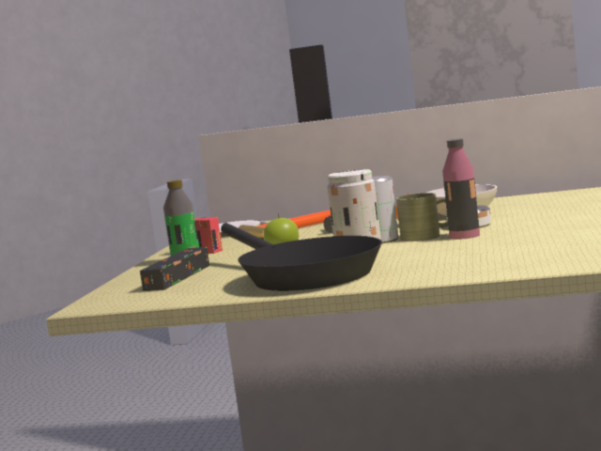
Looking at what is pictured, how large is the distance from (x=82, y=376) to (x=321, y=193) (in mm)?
1807

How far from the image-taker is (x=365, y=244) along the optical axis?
1.59 metres

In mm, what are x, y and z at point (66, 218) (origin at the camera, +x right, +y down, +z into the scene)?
(-1304, -39, 5200)

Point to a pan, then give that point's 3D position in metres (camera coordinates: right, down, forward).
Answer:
(305, 255), at (0.009, 0.052, 1.643)

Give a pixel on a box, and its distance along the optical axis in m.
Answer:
(174,269), 1.629 m

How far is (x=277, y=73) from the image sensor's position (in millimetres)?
6187

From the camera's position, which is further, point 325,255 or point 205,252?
point 205,252

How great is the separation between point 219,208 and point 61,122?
2979 mm

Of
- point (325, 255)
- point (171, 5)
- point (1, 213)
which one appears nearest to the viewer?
point (325, 255)

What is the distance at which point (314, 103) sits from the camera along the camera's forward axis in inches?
189.14

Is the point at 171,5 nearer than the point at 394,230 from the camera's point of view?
No

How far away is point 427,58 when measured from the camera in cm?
289.5

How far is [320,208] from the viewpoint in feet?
7.88

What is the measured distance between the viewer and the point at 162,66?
18.352ft

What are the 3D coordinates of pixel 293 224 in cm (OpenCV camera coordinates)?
(-1.4, -0.3, 180.9)

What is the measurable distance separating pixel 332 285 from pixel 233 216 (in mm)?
1026

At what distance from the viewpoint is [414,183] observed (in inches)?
92.46

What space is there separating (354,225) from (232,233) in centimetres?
22.9

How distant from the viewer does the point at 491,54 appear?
2859 mm
